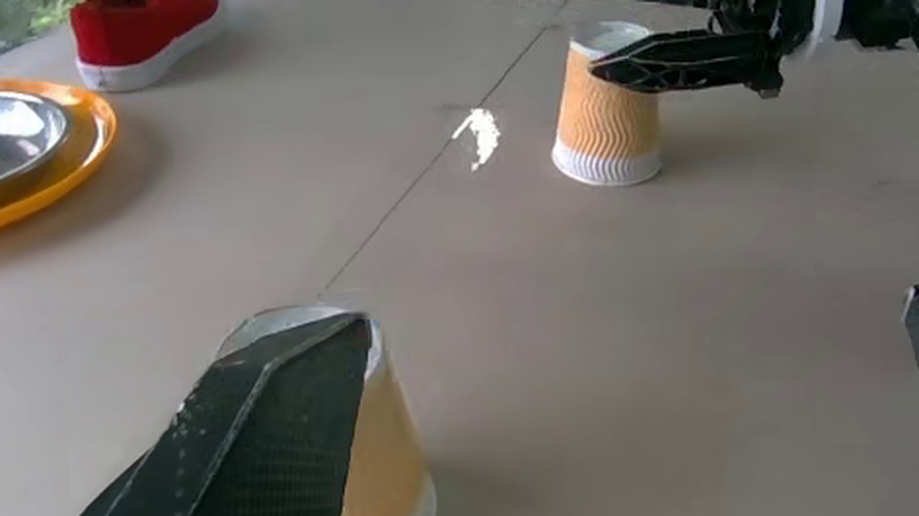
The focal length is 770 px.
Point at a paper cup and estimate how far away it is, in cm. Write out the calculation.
Position in the image: (608, 123)
Edge pixels: (607, 22), (607, 184)
Size in pixels = 184 − 22 = 162 px
Real size ≈ 9.9 cm
Depth = focal length × real size / size in pixels = 770 × 9.9 / 162 = 47.1 cm
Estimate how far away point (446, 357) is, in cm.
36.9
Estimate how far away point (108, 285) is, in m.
0.399
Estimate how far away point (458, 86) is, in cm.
59.9
